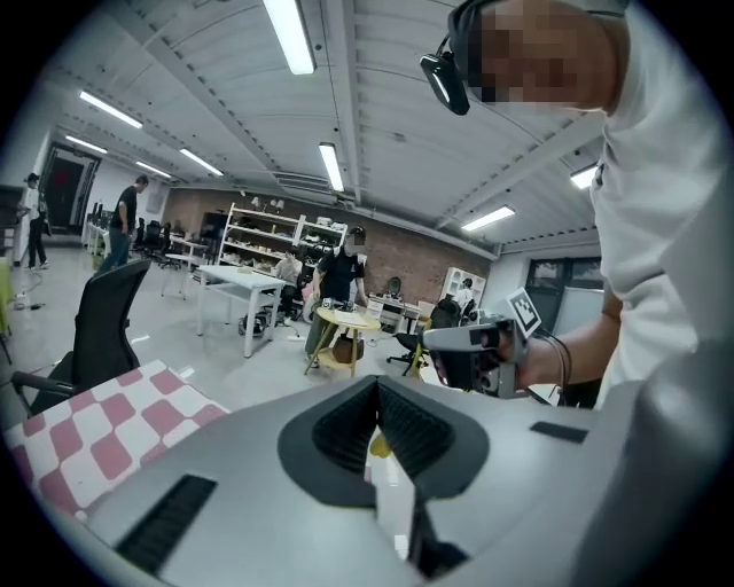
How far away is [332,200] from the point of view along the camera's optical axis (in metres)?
3.670

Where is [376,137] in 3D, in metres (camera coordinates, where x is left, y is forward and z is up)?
(-0.158, 1.787, 1.977)

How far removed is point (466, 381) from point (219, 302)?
350.1 centimetres

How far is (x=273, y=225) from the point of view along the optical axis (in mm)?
3594

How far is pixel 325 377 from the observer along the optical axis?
1665 millimetres

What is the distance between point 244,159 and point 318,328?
3.837m

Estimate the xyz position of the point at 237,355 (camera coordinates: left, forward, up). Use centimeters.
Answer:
(128.8, 148.3, -66.3)

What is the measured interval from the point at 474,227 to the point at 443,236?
108.3 centimetres

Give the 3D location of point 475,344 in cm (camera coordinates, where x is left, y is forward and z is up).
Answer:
(-14.2, 19.5, -6.8)

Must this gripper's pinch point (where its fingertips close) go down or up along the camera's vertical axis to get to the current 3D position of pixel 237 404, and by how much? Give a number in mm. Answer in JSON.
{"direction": "down", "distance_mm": 778}

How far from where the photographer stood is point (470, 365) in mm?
216

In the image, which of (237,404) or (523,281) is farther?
(523,281)

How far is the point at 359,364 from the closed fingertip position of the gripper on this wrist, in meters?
2.216

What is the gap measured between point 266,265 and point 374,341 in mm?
2782

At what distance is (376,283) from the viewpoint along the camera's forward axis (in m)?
4.189

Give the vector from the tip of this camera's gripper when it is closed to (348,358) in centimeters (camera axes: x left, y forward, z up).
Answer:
(15.8, 142.1, -56.4)

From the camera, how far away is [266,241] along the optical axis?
380.9cm

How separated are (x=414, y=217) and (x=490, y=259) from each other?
2.342 m

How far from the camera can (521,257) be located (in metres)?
3.029

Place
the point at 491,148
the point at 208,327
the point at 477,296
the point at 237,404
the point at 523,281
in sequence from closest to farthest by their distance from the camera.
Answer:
the point at 237,404
the point at 491,148
the point at 208,327
the point at 523,281
the point at 477,296

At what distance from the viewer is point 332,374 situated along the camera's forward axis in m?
1.759

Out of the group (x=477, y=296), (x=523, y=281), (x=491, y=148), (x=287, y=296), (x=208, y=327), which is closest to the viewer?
(x=491, y=148)

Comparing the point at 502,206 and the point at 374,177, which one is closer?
the point at 502,206

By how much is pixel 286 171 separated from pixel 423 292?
4288 mm

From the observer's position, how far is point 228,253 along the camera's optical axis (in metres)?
3.540

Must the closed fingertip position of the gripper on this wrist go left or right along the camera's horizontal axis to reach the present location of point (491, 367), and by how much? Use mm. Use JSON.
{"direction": "right", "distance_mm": 171}

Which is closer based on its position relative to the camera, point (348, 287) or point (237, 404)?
point (237, 404)
